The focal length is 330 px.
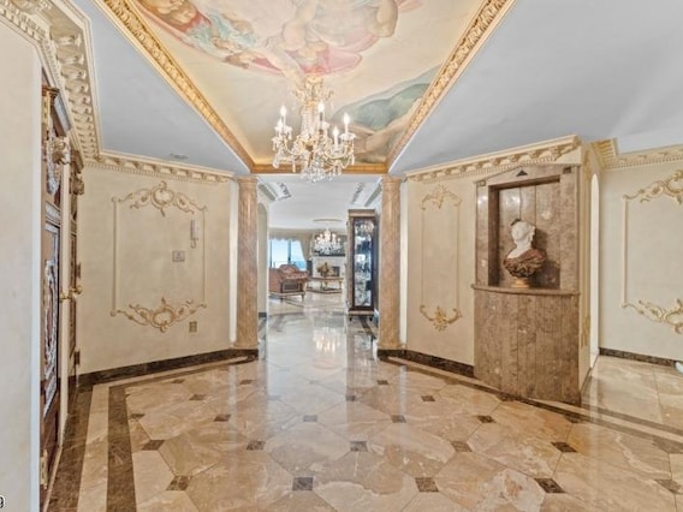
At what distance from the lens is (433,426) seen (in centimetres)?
285

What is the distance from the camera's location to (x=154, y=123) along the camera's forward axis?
9.60 feet

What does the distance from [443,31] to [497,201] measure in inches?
91.1

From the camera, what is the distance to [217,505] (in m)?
1.87

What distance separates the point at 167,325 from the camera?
4.11 metres

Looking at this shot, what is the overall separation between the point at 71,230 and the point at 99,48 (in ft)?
6.30

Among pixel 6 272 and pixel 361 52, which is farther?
pixel 361 52

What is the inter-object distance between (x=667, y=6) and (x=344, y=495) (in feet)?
10.3

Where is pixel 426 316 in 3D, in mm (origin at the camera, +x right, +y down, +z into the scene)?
(1141, 829, 4586)

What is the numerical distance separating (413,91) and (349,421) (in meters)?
2.96

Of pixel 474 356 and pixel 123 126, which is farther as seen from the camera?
pixel 474 356

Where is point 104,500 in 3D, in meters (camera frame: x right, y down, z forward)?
(-1.38, 1.42, 1.86)

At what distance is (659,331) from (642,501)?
137 inches

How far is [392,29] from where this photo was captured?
2.18 meters

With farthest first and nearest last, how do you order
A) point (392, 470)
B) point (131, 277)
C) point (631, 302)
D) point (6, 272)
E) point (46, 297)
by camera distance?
1. point (631, 302)
2. point (131, 277)
3. point (392, 470)
4. point (46, 297)
5. point (6, 272)

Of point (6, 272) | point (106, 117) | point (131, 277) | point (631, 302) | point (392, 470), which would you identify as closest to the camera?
point (6, 272)

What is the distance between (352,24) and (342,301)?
884 centimetres

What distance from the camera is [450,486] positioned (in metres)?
2.10

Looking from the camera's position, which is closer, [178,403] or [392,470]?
[392,470]

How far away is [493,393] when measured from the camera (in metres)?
3.56

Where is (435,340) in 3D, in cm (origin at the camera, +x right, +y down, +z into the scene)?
(124, 112, 447)

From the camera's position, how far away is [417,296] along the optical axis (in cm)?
468

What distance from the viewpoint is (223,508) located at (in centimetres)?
184
